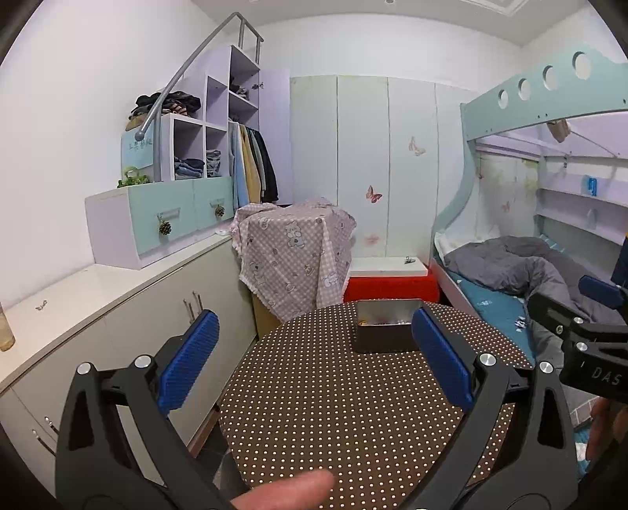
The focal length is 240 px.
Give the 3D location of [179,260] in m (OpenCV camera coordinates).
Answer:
(-0.495, 0.065, 0.787)

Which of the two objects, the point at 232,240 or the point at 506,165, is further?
the point at 506,165

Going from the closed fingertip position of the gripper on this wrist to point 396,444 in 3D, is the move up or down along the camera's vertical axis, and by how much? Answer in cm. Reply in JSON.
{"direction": "down", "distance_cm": 22.9}

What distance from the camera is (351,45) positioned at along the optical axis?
147.3 cm

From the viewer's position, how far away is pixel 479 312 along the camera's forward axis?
94.2 centimetres

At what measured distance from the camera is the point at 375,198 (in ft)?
5.88

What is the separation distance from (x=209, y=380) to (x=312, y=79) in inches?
81.54

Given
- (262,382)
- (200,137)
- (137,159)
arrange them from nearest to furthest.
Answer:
(262,382)
(137,159)
(200,137)

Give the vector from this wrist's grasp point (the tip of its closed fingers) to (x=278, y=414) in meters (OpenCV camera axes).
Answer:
(-0.053, 0.217, 0.159)

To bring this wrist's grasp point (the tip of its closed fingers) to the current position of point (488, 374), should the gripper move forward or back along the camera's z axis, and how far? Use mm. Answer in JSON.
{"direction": "back", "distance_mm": 76}

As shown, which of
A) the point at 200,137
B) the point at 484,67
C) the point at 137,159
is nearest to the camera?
the point at 137,159

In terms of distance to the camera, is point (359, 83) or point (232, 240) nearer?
point (232, 240)

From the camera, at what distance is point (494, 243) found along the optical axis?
139.2 cm

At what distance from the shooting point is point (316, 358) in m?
0.42

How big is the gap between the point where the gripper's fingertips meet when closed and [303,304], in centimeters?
114.1

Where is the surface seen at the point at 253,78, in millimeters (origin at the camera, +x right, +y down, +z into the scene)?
(-488, -1293, 1551)

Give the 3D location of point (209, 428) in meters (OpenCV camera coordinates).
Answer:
(-0.491, 0.861, 0.792)

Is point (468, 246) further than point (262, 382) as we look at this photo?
Yes

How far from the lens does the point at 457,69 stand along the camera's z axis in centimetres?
137.7

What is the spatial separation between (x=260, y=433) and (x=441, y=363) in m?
0.30

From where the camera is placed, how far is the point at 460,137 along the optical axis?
1.54 meters

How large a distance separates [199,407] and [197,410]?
18 millimetres

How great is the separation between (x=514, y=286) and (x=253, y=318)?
5.034 feet

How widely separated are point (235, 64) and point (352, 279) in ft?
5.72

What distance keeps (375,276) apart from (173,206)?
1.31 metres

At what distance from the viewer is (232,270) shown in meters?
1.16

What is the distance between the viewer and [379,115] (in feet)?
5.29
